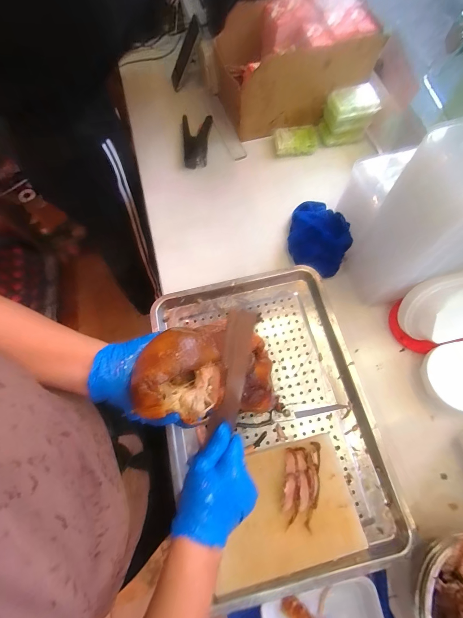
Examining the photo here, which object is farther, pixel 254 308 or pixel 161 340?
pixel 254 308

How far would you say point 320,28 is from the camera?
1.950ft

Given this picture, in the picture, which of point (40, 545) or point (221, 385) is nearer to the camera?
point (40, 545)

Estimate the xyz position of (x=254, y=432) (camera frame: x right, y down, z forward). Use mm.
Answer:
(39, 209, 476)

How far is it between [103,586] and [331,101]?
90.2 cm

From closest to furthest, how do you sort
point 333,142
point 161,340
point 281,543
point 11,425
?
point 11,425 → point 161,340 → point 281,543 → point 333,142

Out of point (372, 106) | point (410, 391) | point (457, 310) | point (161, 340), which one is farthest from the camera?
point (372, 106)

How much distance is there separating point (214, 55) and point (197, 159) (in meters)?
0.265

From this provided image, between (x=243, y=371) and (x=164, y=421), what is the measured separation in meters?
0.110

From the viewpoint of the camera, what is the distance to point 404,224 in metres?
0.404

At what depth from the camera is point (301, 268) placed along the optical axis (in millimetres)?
558

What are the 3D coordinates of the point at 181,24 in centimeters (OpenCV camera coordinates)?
(-14.4, -81.6, 80.6)

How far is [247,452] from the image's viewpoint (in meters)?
0.460

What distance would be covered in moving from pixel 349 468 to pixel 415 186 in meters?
0.427

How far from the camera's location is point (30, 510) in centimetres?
17.6

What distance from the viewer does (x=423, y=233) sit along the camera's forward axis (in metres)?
0.376

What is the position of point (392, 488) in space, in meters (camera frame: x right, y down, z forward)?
(0.246, 0.275, 0.430)

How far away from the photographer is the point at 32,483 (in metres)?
0.187

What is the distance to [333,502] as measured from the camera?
16.58 inches

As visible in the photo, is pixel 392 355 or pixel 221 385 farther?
pixel 392 355

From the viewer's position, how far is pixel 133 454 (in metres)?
0.412

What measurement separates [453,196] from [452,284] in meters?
0.207

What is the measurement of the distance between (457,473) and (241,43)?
1015 mm
